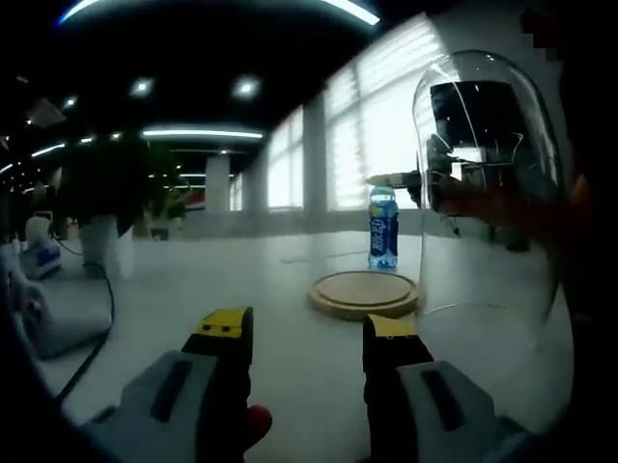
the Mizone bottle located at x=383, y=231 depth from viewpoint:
0.43 meters
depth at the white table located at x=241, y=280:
0.37 meters
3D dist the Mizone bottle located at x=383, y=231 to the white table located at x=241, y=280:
0.31 meters
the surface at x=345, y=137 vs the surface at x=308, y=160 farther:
the surface at x=308, y=160
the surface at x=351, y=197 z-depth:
2.29 meters
